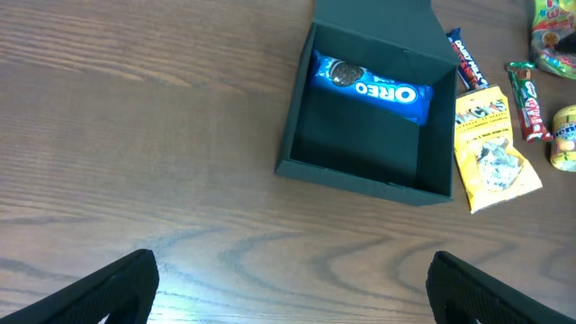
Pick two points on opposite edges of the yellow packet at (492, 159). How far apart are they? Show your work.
Physical span ≈ 16.2 cm
Edges: (468, 93), (507, 200)
Span in pixels = √((507 - 468)² + (200 - 93)²) = 114 px
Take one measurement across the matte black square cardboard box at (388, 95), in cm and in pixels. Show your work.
Physical span ≈ 20.4 cm
Edges: (297, 75), (453, 109)
Span in pixels = √((453 - 297)² + (109 - 75)²) = 160 px
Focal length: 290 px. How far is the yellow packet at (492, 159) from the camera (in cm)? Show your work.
Depth = focal length × physical span / span in pixels = 290 × 16.2 / 114 = 41.2 cm
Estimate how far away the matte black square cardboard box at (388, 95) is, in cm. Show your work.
Depth = focal length × physical span / span in pixels = 290 × 20.4 / 160 = 37.0 cm
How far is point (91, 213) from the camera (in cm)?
33.6
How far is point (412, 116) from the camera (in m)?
0.417
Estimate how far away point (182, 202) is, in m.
0.355
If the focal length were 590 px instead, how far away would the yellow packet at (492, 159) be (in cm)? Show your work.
Depth = focal length × physical span / span in pixels = 590 × 16.2 / 114 = 83.8 cm
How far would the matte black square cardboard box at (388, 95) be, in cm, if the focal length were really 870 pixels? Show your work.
Depth = focal length × physical span / span in pixels = 870 × 20.4 / 160 = 110.9 cm
